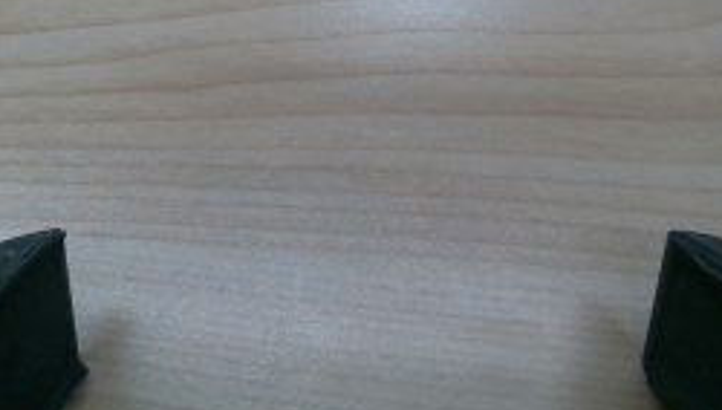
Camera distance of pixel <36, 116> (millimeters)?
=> 119 mm
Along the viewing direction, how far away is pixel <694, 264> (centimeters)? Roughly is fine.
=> 8 cm
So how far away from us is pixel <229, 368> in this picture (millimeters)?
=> 101 mm
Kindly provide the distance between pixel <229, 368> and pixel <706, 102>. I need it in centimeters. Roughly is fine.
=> 11 cm
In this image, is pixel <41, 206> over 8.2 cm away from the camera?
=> yes
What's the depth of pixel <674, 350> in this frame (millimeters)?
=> 87 mm
